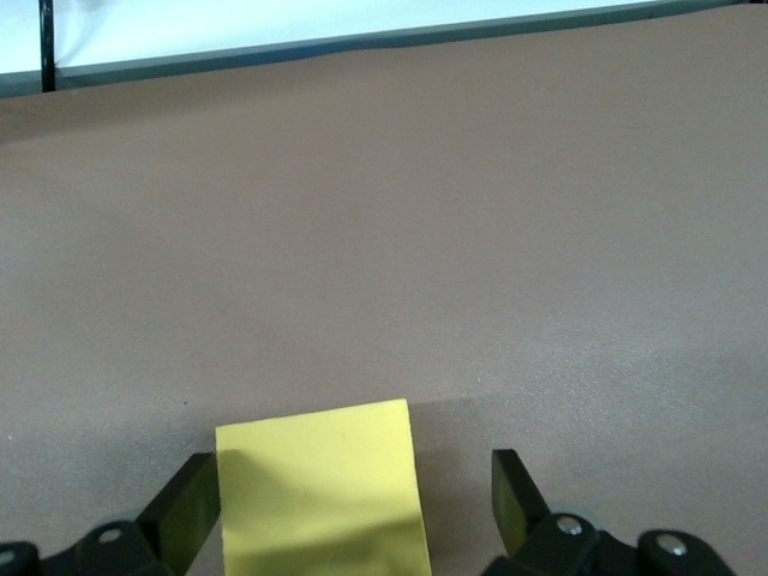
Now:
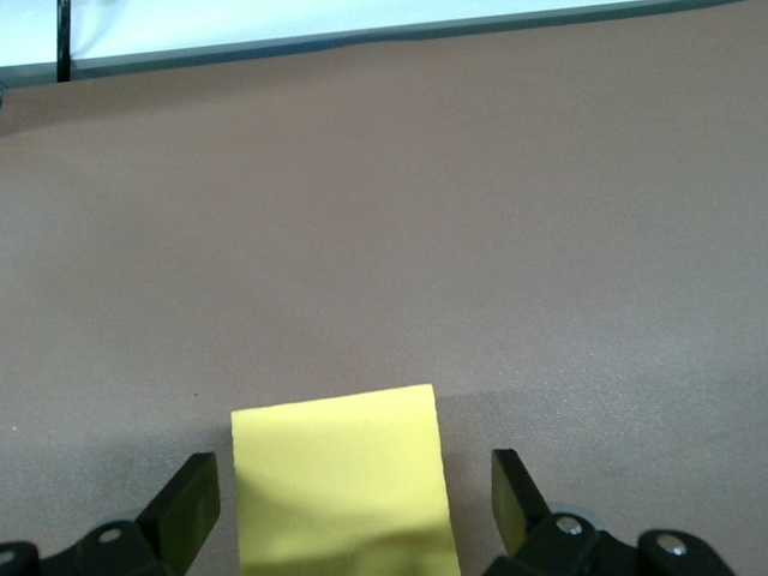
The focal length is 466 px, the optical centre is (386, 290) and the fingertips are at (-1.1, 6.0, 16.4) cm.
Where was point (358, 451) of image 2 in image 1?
[336, 461]
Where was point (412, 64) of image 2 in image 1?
[395, 71]
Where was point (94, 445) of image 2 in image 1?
[87, 453]
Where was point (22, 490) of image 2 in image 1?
[19, 496]
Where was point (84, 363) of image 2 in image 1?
[76, 373]
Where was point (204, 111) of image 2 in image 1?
[189, 120]
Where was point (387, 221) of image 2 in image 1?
[370, 230]
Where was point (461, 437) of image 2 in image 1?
[440, 442]
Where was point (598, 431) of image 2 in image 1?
[571, 435]
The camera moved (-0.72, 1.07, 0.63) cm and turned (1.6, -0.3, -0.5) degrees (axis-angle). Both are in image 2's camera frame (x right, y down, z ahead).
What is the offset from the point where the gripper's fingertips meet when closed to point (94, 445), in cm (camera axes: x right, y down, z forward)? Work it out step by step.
In image 1: (87, 453)
Lens distortion: small
Without the rotation = (87, 453) rotated by (-1.6, 0.3, 0.5) degrees = (86, 465)
Disparity in y = 465 - 445 = 20 px
Pixels from centre = 465 - 290 = 175 px
Depth = (focal length × move down - pixels from centre × move ahead) / disparity = (466 × 1.07 - 175 × 0.63) / 20 = (498.62 - 110.25) / 20 = 388.37 / 20 = 19.4 cm
Right of the camera ≈ -12.3 cm
Down from the camera ≈ 6.6 cm
Offset = (right, down, depth) - fingertips = (-12.3, 6.6, 19.4) - (-1.1, 6.0, 16.4) = (-11.2, 0.6, 3.0) cm
Between the fingers? no
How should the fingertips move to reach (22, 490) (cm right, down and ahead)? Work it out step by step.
In image 1: (19, 496)
Lens distortion: small
Without the rotation = (19, 496) rotated by (-1.6, 0.3, 0.5) degrees = (16, 508)
Disparity in y = 508 - 490 = 18 px
Pixels from centre = 508 - 290 = 218 px
Depth = (focal length × move down - pixels from centre × move ahead) / disparity = (466 × 1.07 - 218 × 0.63) / 18 = (498.62 - 137.34) / 18 = 361.28 / 18 = 20.1 cm
Right of the camera ≈ -15.9 cm
Down from the camera ≈ 8.7 cm
Offset = (right, down, depth) - fingertips = (-15.9, 8.7, 20.1) - (-1.1, 6.0, 16.4) = (-14.8, 2.7, 3.7) cm
Between the fingers? no
